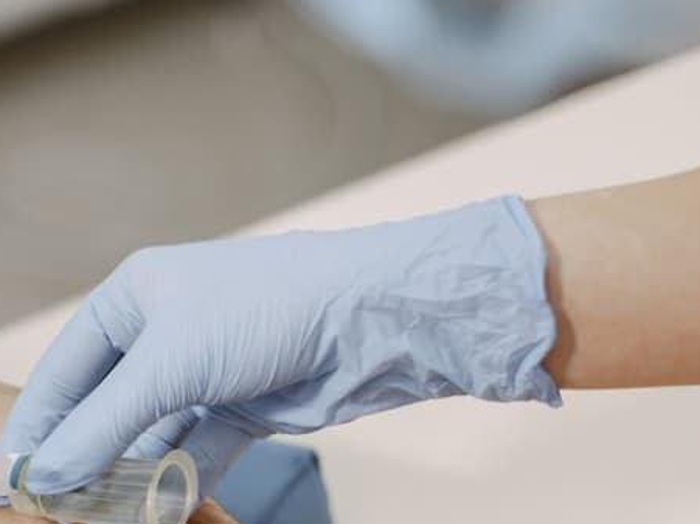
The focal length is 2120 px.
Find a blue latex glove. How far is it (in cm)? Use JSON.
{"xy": [286, 338], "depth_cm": 73.4}
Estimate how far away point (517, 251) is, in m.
0.721
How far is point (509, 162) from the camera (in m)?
0.936
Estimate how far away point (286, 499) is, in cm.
77.8
